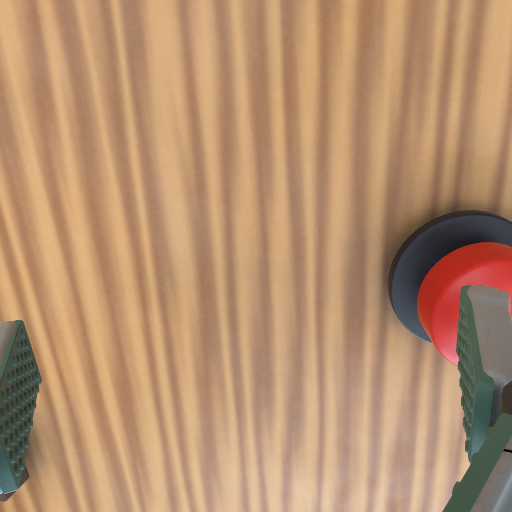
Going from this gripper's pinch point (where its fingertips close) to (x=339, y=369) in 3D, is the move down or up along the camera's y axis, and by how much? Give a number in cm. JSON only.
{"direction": "down", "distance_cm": 3.5}

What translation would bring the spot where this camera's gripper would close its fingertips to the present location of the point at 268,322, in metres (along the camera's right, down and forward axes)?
(0.011, 0.008, 0.087)

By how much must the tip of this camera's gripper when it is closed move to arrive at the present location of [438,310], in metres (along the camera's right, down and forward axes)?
(0.077, -0.004, 0.031)

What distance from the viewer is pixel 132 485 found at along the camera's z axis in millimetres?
287

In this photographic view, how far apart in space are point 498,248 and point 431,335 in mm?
44

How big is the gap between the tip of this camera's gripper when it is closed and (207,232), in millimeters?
81

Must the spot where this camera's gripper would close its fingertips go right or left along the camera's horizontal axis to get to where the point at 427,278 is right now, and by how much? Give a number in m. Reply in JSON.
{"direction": "right", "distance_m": 0.077}

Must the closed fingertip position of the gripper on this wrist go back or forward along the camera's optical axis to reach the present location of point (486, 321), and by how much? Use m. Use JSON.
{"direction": "back", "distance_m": 0.030}

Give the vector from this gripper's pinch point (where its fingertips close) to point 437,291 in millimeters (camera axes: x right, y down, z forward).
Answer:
(77, -12, 33)

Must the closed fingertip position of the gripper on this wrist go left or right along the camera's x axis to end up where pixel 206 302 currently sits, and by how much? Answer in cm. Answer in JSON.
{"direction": "left", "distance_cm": 2.0}

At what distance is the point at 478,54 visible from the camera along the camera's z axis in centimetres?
19.5

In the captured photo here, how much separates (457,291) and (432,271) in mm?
18

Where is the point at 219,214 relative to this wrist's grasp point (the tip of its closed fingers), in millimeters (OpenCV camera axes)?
(-12, -45, 66)

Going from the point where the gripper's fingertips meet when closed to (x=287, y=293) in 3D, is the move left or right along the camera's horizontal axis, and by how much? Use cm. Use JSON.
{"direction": "right", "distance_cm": 2.1}

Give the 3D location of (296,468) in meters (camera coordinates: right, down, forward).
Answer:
(0.024, 0.125, 0.280)

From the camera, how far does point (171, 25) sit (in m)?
0.192

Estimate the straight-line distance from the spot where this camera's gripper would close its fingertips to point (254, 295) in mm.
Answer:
82

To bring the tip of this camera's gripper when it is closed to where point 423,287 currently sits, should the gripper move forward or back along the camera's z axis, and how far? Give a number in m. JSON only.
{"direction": "forward", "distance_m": 0.045}

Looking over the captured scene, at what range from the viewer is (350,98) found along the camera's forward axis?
20.2 centimetres

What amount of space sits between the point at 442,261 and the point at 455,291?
0.019 metres
